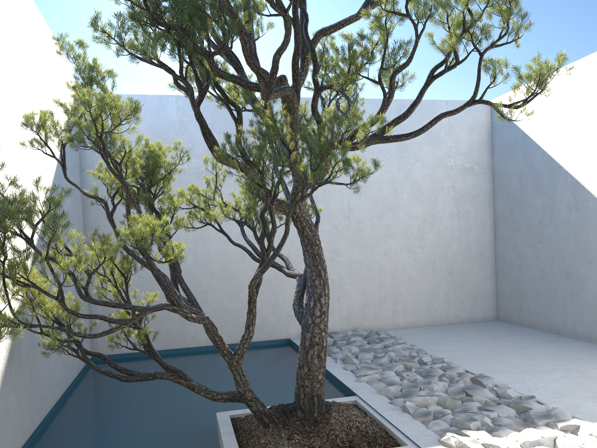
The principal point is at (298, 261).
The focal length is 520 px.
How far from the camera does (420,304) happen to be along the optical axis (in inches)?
248

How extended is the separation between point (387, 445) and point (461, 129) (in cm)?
468

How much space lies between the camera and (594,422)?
9.77 feet

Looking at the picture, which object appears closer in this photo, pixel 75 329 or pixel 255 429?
pixel 255 429

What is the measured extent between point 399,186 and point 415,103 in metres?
3.95

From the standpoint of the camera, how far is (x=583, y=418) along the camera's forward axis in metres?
3.04

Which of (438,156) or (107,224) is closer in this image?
(107,224)

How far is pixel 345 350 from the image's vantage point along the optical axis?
196 inches

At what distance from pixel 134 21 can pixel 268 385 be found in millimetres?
2944

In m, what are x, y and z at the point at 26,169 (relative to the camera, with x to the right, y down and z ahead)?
(-1.80, -0.61, 3.42)

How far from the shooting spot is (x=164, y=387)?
4.30 metres

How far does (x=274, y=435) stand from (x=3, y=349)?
60.8 inches

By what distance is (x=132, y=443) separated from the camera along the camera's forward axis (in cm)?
311

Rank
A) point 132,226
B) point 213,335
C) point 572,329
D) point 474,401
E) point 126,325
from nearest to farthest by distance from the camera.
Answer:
point 132,226 → point 126,325 → point 213,335 → point 474,401 → point 572,329

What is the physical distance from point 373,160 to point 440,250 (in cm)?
446

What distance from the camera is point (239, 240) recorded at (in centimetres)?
579

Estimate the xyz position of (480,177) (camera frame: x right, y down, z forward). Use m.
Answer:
(2.27, -1.05, 6.45)

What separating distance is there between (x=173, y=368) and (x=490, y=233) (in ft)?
15.9

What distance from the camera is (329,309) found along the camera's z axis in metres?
6.05

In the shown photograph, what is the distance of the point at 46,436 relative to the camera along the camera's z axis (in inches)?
130

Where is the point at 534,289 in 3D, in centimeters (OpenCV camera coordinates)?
(267, 32, 584)

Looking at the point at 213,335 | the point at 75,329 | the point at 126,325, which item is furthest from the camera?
the point at 75,329
